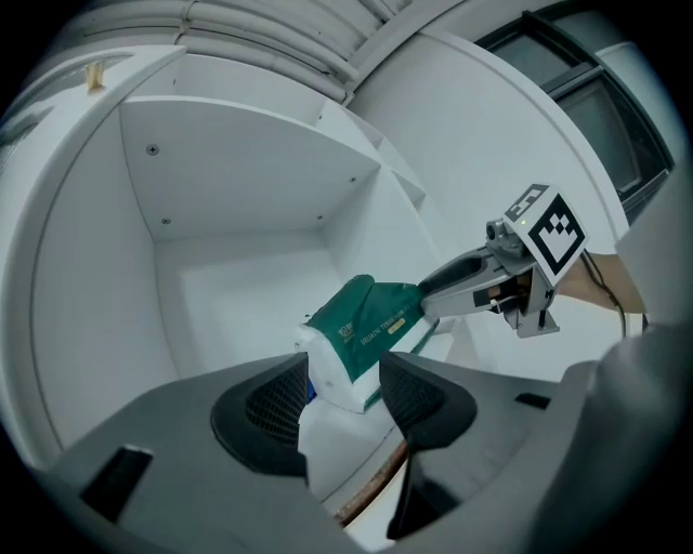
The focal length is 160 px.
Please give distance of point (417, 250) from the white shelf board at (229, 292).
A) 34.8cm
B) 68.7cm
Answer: A
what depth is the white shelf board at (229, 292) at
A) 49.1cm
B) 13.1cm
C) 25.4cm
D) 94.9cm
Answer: C
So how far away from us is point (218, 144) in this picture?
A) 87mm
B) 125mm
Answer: B
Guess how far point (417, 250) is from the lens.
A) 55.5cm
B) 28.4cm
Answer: B
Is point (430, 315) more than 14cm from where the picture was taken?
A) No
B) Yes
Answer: B
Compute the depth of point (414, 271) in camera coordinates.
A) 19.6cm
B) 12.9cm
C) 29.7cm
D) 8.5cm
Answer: C
